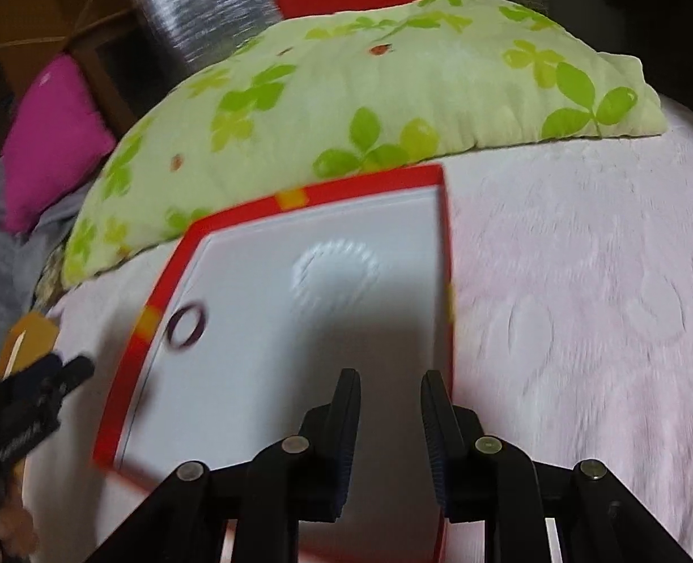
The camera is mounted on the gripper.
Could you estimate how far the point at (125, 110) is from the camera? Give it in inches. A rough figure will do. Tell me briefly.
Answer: The range from the camera to the point at (125, 110) is 28 inches.
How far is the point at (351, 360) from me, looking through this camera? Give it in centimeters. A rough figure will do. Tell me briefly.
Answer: From the viewpoint of this photo, the point at (351, 360) is 21 centimeters away.
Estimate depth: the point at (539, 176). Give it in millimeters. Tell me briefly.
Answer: The point at (539, 176) has a depth from the camera of 255 millimeters.
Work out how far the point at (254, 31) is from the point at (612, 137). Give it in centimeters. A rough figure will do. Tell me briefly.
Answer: The distance of the point at (254, 31) from the point at (612, 137) is about 84 centimeters.
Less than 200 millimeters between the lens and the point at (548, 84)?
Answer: no
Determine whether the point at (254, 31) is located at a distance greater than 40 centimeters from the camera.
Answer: yes
